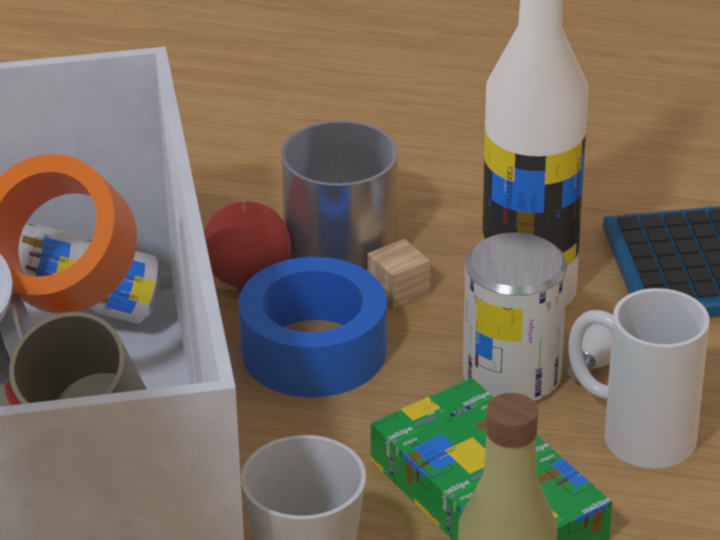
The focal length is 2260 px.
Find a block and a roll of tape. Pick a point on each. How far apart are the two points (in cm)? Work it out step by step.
Block: pixel (401, 273), depth ≈ 175.3 cm
Roll of tape: pixel (315, 351), depth ≈ 166.0 cm
Offset in the image plane ≈ 8.7 cm
Depth offset = 175.3 - 166.0 = 9.3 cm
Total distance = sqrt(offset in the image plane^2 + depth offset^2) = sqrt(8.7^2 + 9.3^2) = 12.7 cm
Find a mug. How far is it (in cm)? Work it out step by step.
Pixel: (339, 207)
Edges: (339, 120), (339, 259)
Apparent size = 259 - 120 = 139 px
Actual size ≈ 11.6 cm
Depth = focal length * actual size / apparent size = 2260 * 11.6 / 139 = 188.6 cm
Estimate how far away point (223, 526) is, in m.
1.417
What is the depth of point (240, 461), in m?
1.630
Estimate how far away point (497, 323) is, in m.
1.629
